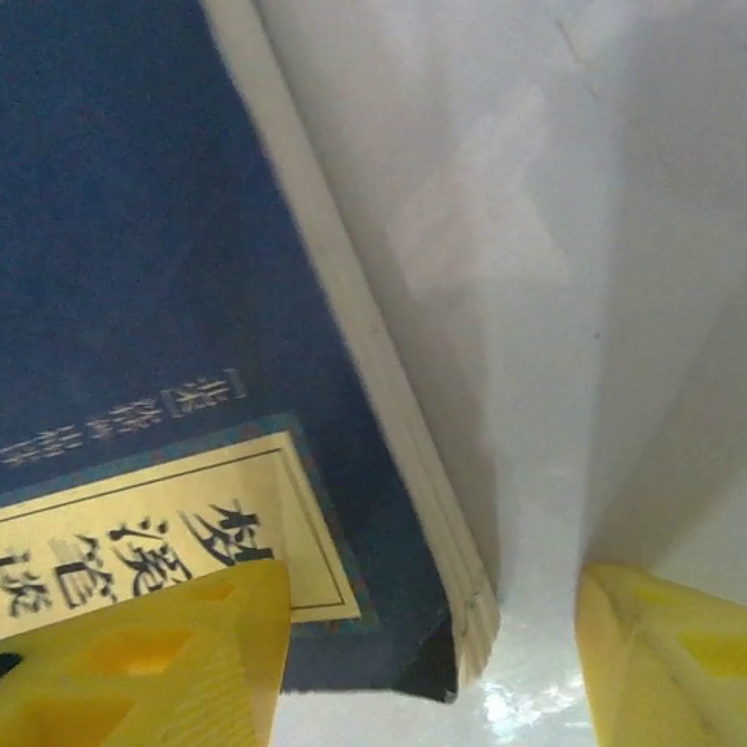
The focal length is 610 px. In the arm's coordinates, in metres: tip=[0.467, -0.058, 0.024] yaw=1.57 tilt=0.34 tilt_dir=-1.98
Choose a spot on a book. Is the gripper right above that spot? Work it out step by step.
Book: pixel (173, 397)
Spot straight below the gripper: (433, 592)
Gap right in the image ~ -0.042 m
Gap up in the image ~ 0.027 m
Image right, in the arm's axes = (cos(yaw), sin(yaw)) = (cos(1.57), sin(1.57)) = (0.001, 1.000)
Image up, in the arm's axes = (-sin(yaw), cos(yaw)) = (-1.000, 0.001)
Move = gap right * image right + gap up * image up = -0.042 * (0.001, 1.000) + 0.027 * (-1.000, 0.001) = (-0.027, -0.042) m
New position = tip + move = (0.467, -0.058) + (-0.027, -0.042) = (0.440, -0.100) m
Distance to move = sqrt((-0.027)**2 + (-0.042)**2) = 0.050 m
Lined up (within 0.02 m)? 0.050 >= 0.02, so no
